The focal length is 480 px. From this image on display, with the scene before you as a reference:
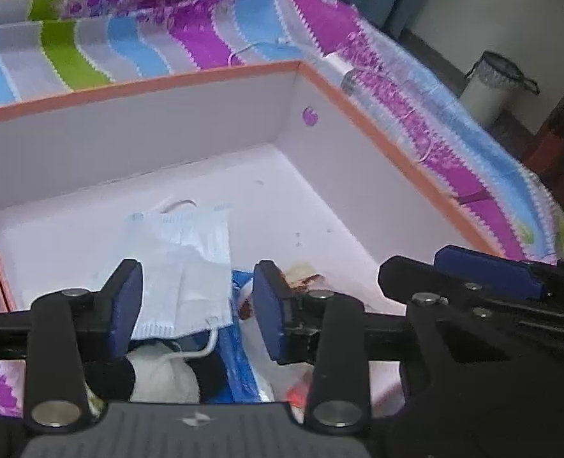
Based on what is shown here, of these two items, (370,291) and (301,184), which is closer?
(370,291)

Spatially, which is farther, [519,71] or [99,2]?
[519,71]

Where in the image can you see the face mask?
(187, 265)

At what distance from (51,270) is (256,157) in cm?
26.0

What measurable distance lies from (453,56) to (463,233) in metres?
2.119

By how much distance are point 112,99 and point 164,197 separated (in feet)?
0.389

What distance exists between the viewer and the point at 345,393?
0.235ft

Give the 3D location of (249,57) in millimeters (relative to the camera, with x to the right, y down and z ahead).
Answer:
(-44, -247, 661)

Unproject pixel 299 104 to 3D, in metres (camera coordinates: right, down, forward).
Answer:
(0.020, -0.131, 0.497)

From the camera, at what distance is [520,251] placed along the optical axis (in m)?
0.559

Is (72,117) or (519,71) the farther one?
(519,71)

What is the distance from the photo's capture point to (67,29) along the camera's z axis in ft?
1.720

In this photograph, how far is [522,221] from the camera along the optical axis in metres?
0.604

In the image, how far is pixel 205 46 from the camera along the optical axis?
0.640 m

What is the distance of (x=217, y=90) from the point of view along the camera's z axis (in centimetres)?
43.3

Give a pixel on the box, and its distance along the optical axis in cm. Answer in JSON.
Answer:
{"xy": [136, 86], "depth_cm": 37.2}

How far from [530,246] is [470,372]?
0.591 meters

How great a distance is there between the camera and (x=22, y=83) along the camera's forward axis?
46.9cm

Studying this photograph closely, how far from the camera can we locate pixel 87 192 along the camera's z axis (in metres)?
0.422
